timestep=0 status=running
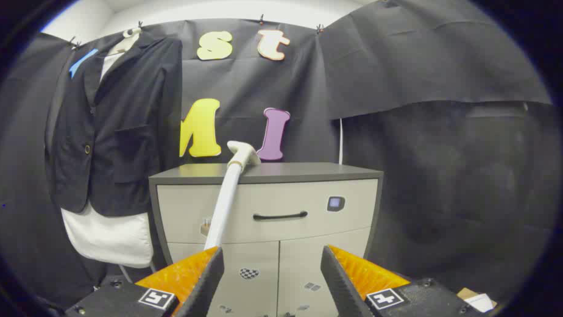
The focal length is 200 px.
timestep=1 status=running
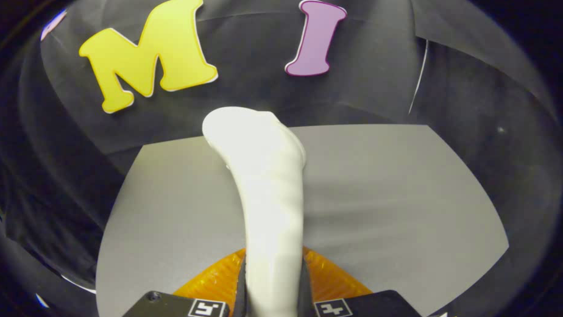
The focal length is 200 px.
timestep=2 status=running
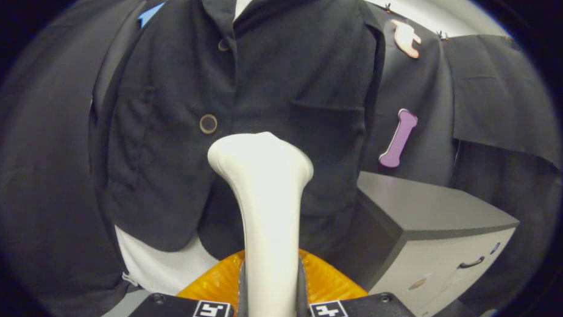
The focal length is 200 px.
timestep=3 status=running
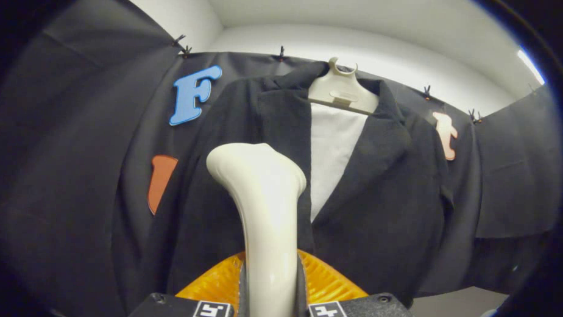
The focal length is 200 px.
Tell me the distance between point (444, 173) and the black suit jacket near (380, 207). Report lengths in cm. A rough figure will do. In the real scene, point (444, 173) and the black suit jacket near (380, 207) are separated by 15 cm, point to point.
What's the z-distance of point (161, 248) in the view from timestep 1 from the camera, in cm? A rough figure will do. As far as I can tell, point (161, 248) in the view from timestep 1 is 16 cm from the camera.
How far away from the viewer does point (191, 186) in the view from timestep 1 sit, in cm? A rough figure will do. Along the camera's viewing axis, point (191, 186) in the view from timestep 1 is 23 cm out.
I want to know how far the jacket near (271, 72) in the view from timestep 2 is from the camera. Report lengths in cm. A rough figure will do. Measured from the camera, the jacket near (271, 72) in the view from timestep 2 is 23 cm away.
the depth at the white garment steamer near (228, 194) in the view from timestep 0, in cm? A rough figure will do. The estimated depth of the white garment steamer near (228, 194) in the view from timestep 0 from the camera is 32 cm.
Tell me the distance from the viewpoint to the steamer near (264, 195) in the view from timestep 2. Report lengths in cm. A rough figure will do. Relative to the camera, the steamer near (264, 195) in the view from timestep 2 sits at a depth of 13 cm.
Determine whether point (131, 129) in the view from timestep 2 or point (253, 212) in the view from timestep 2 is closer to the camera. Comparing how far point (131, 129) in the view from timestep 2 and point (253, 212) in the view from timestep 2 are from the camera, the nearer is point (253, 212) in the view from timestep 2.
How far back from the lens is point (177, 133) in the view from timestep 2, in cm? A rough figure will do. Point (177, 133) in the view from timestep 2 is at a depth of 22 cm.
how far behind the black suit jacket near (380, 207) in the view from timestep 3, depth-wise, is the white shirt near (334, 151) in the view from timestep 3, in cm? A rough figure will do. The depth of the white shirt near (334, 151) in the view from timestep 3 exceeds that of the black suit jacket near (380, 207) in the view from timestep 3 by 4 cm.
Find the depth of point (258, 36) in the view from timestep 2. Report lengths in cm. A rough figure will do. Looking through the camera, point (258, 36) in the view from timestep 2 is about 22 cm away.
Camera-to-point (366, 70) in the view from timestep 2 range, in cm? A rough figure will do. Relative to the camera, point (366, 70) in the view from timestep 2 sits at a depth of 25 cm.
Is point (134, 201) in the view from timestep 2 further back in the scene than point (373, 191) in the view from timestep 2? No.
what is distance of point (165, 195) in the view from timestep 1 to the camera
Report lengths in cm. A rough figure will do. Point (165, 195) in the view from timestep 1 lies at roughly 22 cm from the camera.
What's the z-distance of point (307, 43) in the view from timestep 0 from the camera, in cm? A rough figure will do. The image puts point (307, 43) in the view from timestep 0 at a depth of 107 cm.
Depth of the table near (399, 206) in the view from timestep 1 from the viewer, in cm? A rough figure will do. From the lens, the table near (399, 206) in the view from timestep 1 is about 20 cm away.
